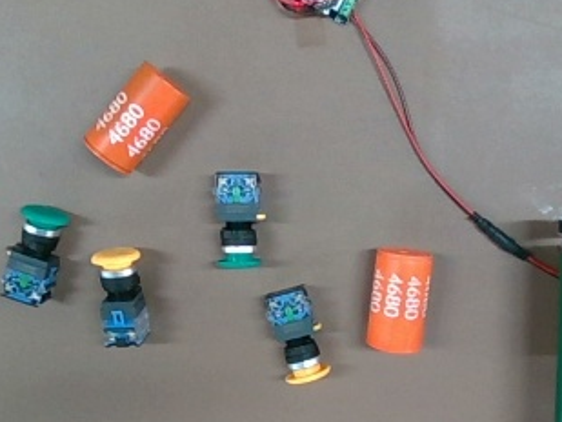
### Compute the depth of the point at (80,11) in camera coordinates.
1) 5.1 in
2) 23.3 in
3) 8.4 in
4) 14.0 in
2)

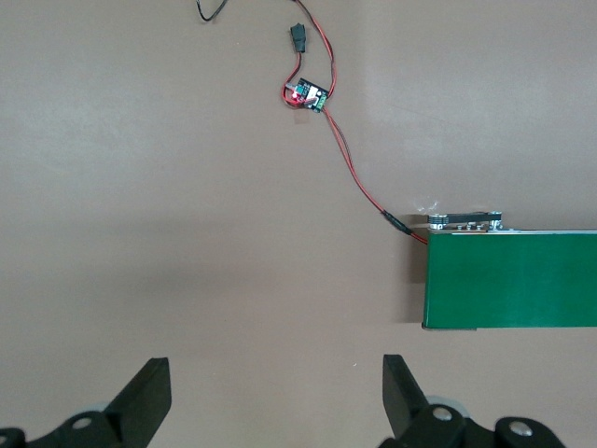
### Compute the depth of the point at (151,68) in camera coordinates.
1) 21.7 in
2) 95.1 in
3) 58.1 in
4) 35.5 in
1)

